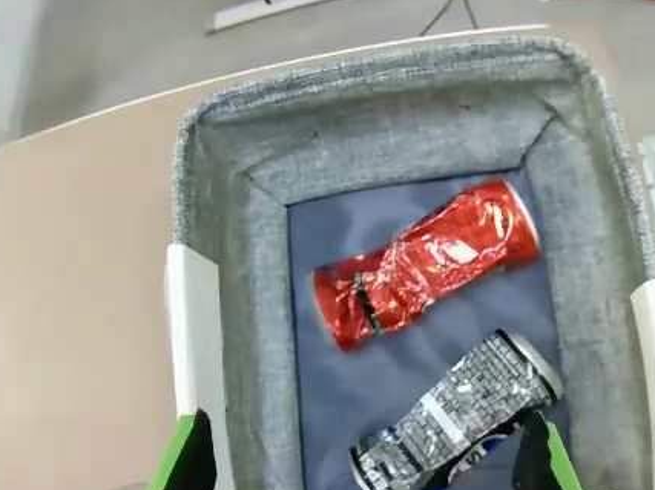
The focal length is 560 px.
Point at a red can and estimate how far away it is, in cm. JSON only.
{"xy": [422, 262], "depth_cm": 30.5}
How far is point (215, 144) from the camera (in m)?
0.29
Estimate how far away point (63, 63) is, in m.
1.40
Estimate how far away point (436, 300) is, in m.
0.31
